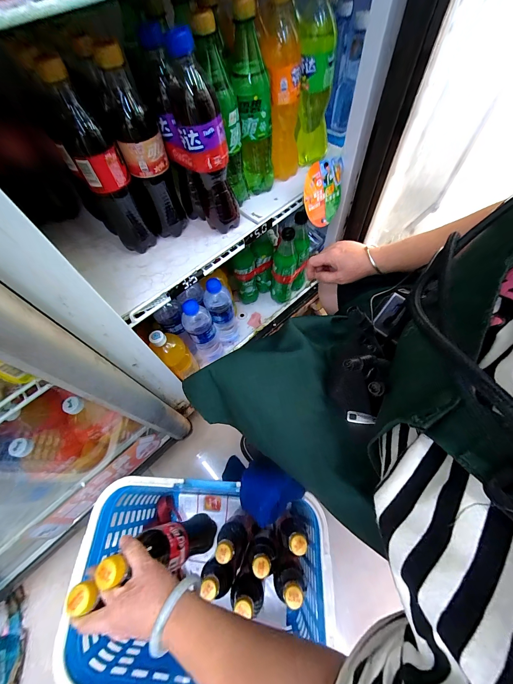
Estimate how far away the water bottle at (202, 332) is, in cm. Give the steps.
Edge pixels: (186, 300), (216, 360)
True span ≈ 16.0 cm
Apparent span = √((216 − 186)² + (360 − 300)²) = 67 px
Focal length ≈ 260 px
Distance = focal length × true span / apparent span = 260 × 16.0 / 67 = 62.1 cm
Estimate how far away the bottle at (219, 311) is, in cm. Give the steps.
Edge pixels: (211, 277), (230, 345)
True span ≈ 17.6 cm
Apparent span = √((230 − 211)² + (345 − 277)²) = 71 px
Distance = focal length × true span / apparent span = 260 × 17.6 / 71 = 64.5 cm
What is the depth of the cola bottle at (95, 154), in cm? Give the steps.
Edge pixels: (37, 59), (145, 251)
True span ≈ 32.9 cm
Apparent span = √((145 − 37)² + (251 − 59)²) = 220 px
Distance = focal length × true span / apparent span = 260 × 32.9 / 220 = 38.9 cm
